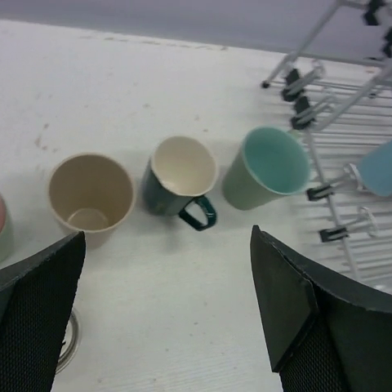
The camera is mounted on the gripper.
> Using depth, how far is pixel (111, 86) from pixel (38, 80)?
About 11.3 cm.
> distance camera pixel (357, 185)
About 45.9 cm.
> Would you say pixel (38, 80) sits under 40 cm away from the camera? (Y/N)
N.
> Between pixel (357, 185) and pixel (12, 71), how far is it?
About 54.2 cm.
